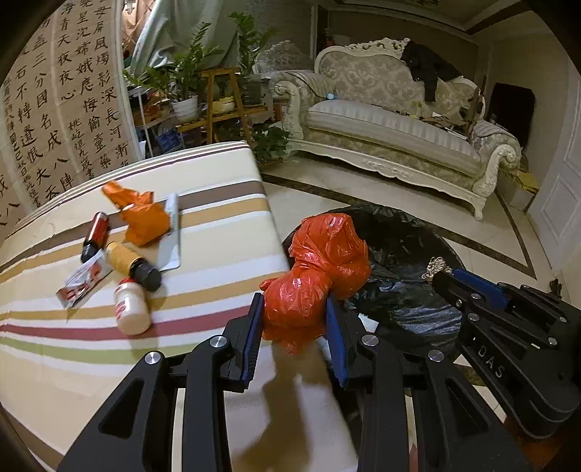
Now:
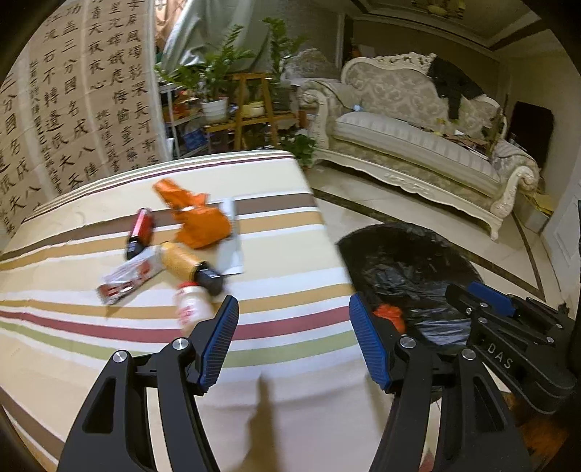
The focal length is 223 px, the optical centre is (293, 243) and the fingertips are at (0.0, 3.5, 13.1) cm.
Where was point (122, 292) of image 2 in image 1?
[78, 294]
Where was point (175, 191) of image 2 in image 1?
[118, 191]
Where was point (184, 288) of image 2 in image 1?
[121, 284]
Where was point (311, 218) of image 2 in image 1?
[254, 205]
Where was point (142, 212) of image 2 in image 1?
[98, 216]
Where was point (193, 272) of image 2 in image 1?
[130, 269]
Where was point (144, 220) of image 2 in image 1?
[99, 224]
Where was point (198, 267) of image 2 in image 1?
[134, 263]
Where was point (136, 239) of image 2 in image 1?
[90, 243]
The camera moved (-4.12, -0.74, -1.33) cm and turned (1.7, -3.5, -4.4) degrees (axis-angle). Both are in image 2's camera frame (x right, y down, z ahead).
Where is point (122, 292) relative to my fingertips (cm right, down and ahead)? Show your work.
Match in image 1: (78, 294)
Lens distortion: too large to triangulate
Depth ~ 15.4 cm
Right of the camera ~ -15.4 cm
Down from the camera ~ 4.4 cm
Offset = (right, down, depth) - fingertips = (-15.4, 4.4, 15.4) - (0.0, 3.5, 13.1) = (-15.4, 0.9, 2.3) cm
Between the fingers? no
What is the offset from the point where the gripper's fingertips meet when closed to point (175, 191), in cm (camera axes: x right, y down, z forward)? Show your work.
Match in image 1: (118, 191)
Lens distortion: too large to triangulate
Depth ~ 18.3 cm
Right of the camera ~ -10.9 cm
Down from the camera ~ -4.9 cm
Offset = (right, down, depth) - fingertips = (-10.9, -4.9, 18.3) - (0.0, 3.5, 13.1) = (-10.9, -8.4, 5.2) cm
Between the fingers? no
